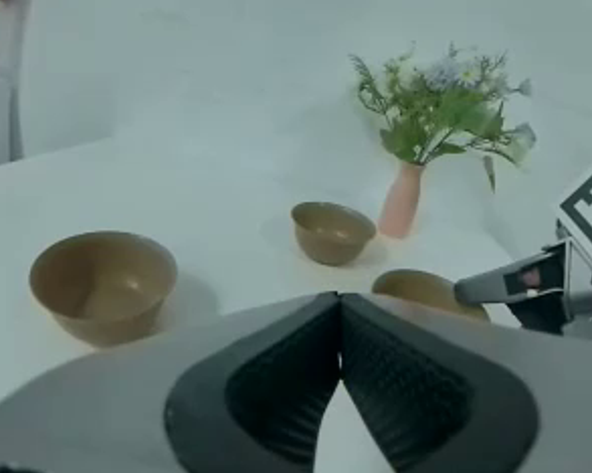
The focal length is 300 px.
Q1. Could you check if the surface at [409, 403] is closer to the camera than 3 cm? Return a boolean.
A1. false

Q2. Along the optical axis, what's the offset from the surface at [528, 316] to the surface at [479, 231]? Answer in centimetres. No need to be exact. Leave out the unit.
A2. 35

Q3. Of the two, the surface at [304, 158] and the surface at [374, 13], which is closest to the camera?
A3. surface at [374, 13]

Q4. Compute the norm of the vector from the surface at [304, 158] to the surface at [479, 231]. Answer in centimetres. No need to be exact. Leave out the unit.
A4. 41

